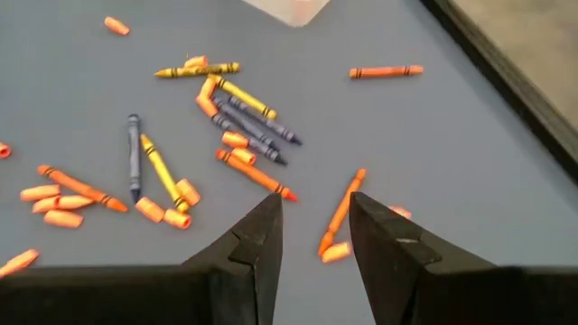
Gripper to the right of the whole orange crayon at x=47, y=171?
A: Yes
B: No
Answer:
A: Yes
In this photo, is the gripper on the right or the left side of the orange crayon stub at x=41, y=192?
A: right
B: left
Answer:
A: right
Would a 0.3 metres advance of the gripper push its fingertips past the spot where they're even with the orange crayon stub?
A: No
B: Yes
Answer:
B: Yes
